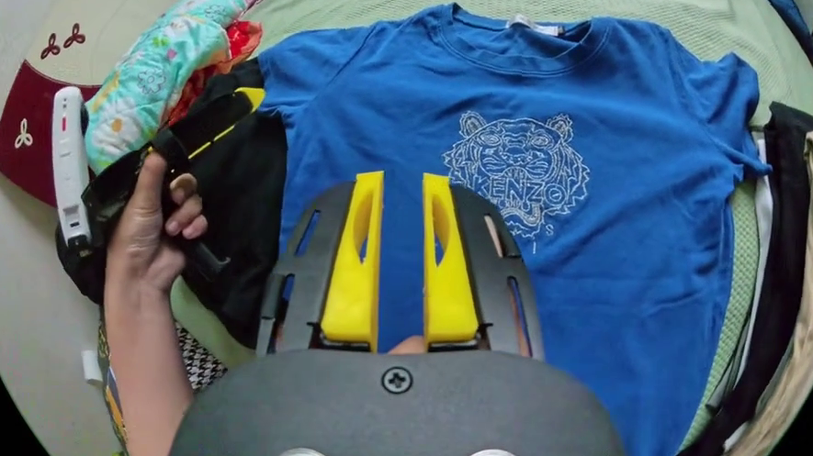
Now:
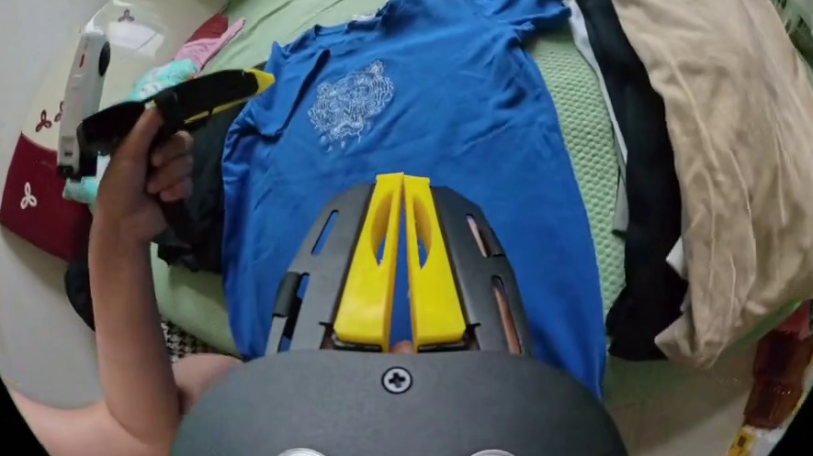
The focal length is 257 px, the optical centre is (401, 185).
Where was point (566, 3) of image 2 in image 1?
[755, 138]
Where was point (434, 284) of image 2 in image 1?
moved
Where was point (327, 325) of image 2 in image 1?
on the gripper
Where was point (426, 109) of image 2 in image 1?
[625, 238]
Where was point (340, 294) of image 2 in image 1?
moved
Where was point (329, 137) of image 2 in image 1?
hidden
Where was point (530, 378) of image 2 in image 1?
on the gripper
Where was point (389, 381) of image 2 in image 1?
on the gripper
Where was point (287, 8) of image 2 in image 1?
out of view
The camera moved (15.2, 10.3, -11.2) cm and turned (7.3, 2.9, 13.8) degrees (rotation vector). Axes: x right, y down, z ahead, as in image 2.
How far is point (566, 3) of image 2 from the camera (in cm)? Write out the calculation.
Same point in image 1: (755, 138)
Lens distortion: too large to triangulate
Depth ≈ 23.5 cm
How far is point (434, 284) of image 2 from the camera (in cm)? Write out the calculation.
Same point in image 1: it moved, so can't triangulate
Depth ≈ 7.1 cm
